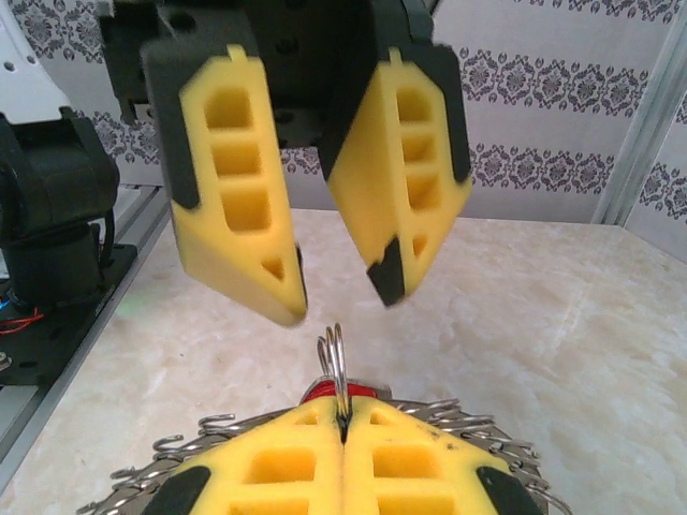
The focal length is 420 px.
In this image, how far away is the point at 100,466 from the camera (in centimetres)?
23.5

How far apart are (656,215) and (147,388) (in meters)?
0.77

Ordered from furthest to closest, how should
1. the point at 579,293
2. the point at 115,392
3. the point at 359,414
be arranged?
the point at 579,293 → the point at 115,392 → the point at 359,414

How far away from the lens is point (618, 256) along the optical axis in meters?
0.59

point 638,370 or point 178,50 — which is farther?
point 638,370

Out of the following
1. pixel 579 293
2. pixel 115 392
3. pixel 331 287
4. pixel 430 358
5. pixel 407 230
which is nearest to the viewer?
pixel 407 230

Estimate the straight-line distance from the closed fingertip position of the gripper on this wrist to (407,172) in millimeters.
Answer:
64

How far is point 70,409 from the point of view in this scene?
26.6 cm

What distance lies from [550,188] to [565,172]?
0.114ft

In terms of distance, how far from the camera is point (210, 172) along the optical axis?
9.2 centimetres

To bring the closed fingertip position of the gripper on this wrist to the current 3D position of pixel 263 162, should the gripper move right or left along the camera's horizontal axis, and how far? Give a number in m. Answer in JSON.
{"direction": "left", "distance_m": 0.019}

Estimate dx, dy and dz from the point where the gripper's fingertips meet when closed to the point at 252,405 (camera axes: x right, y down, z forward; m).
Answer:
(-0.063, 0.062, 0.194)

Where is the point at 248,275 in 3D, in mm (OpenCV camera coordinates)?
(-21, 3, 94)

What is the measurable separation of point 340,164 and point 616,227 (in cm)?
71.2

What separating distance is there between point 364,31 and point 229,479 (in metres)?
0.11

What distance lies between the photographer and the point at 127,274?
0.42m

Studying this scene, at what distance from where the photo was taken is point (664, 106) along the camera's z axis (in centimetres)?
65.8

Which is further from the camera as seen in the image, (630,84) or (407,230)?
(630,84)

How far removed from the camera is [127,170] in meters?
0.62

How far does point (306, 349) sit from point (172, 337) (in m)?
0.11

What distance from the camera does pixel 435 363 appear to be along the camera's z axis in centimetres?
34.6

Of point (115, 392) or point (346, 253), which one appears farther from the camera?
point (346, 253)

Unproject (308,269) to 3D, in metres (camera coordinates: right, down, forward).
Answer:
(-0.038, 0.008, 0.461)

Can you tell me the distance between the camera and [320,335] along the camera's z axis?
14.30 inches

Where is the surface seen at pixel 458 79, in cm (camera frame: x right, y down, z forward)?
(3.3, -5.2, 12.0)

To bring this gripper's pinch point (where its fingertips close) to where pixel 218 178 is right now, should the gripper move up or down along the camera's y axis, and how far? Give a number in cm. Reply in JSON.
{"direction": "up", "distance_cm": 5.4}

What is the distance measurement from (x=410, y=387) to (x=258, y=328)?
0.14m
